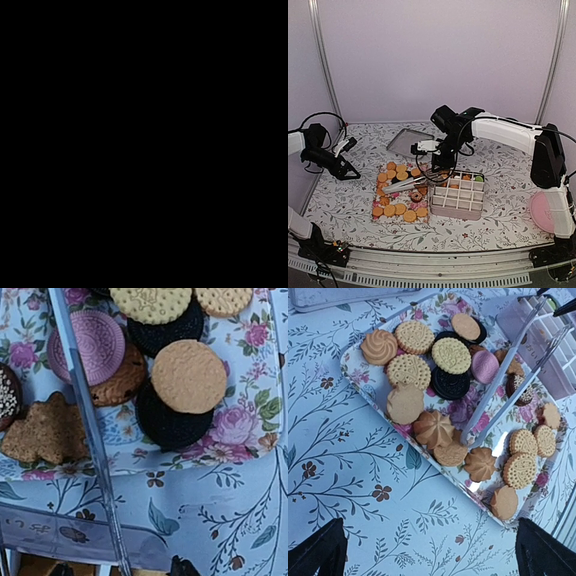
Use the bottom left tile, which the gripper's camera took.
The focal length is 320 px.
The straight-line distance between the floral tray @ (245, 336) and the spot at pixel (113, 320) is 9.1 centimeters.
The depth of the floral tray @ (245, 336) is 20.2 centimeters.
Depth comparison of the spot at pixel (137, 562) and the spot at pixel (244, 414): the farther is the spot at pixel (244, 414).
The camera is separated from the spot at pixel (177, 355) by 17.2 centimeters.
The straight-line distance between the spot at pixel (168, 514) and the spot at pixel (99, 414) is 7.5 centimeters.
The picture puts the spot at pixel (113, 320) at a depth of 17.1 centimeters.
